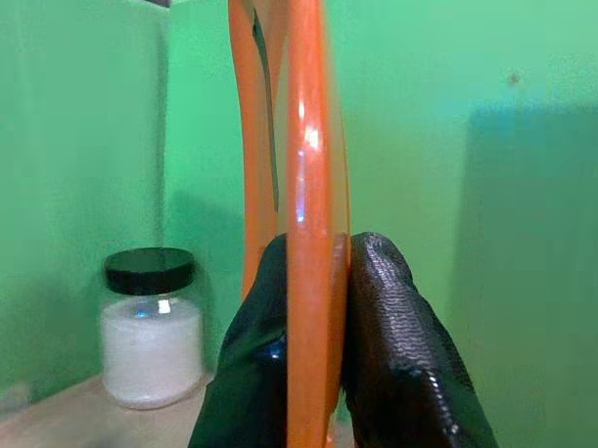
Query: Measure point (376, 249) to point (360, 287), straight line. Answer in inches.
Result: 0.4
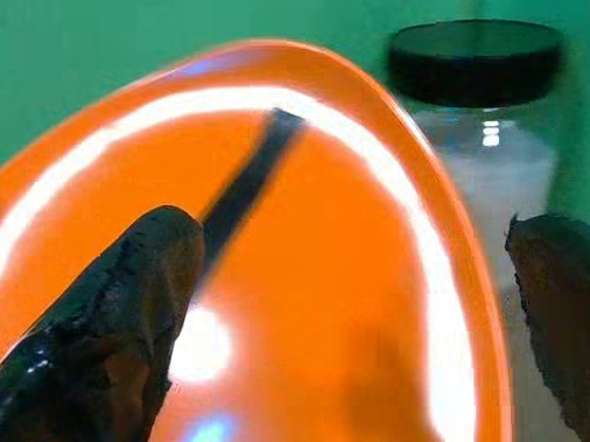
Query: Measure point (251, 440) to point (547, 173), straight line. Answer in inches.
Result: 9.2
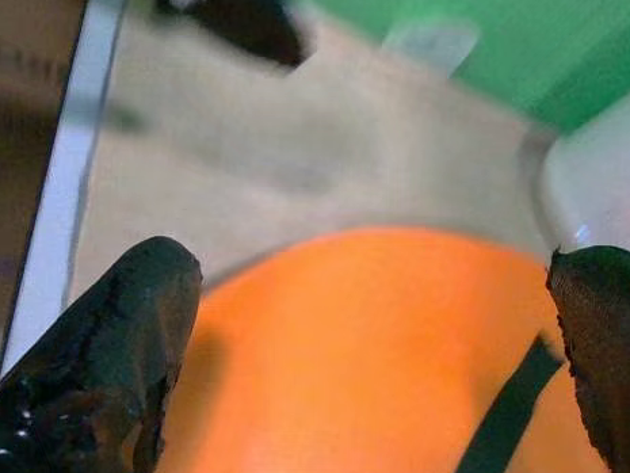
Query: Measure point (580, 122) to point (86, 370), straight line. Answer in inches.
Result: 12.9
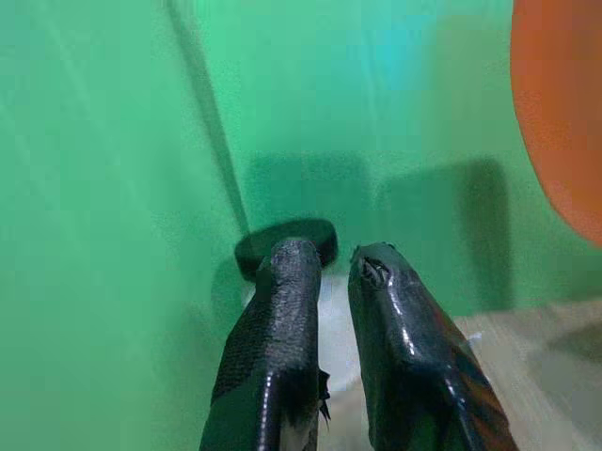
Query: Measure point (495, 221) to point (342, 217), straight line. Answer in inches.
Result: 6.4
